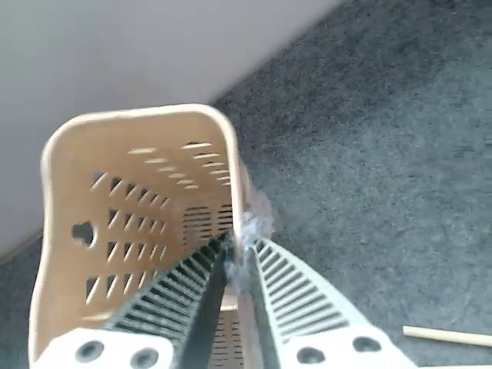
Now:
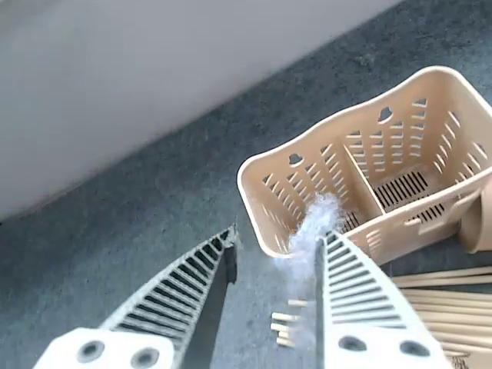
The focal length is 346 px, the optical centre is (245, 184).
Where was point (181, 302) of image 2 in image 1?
on the gripper
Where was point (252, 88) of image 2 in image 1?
[268, 60]
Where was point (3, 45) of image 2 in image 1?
out of view
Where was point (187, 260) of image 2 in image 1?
on the gripper
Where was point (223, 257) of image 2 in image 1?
on the gripper
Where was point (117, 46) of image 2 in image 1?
[50, 29]
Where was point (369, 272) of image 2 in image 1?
on the gripper
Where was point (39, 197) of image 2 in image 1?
[18, 237]
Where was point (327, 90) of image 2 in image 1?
[385, 49]
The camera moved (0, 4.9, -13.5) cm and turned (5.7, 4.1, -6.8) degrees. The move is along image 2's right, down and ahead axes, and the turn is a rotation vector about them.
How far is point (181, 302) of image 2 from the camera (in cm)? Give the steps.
Match in image 1: it moves with the camera, so can't triangulate
Depth by eye ≈ 9.4 cm
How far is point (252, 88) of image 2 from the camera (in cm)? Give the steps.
Match in image 1: (268, 60)
Lens distortion: small
With the camera's turn undone = (268, 60) rotated by (-5.7, -4.1, 6.8) degrees = (255, 100)
Disparity in y = 100 − 88 = 12 px
Pixels from centre = 100 − 184 = -84 px
Depth = (focal length × move down − pixels from centre × move ahead) ÷ disparity = (346 × 4.9 − (-84) × (-13.5)) ÷ 12 = (1695.4 − 1134) ÷ 12 = 561.4 ÷ 12 = 46.8 cm
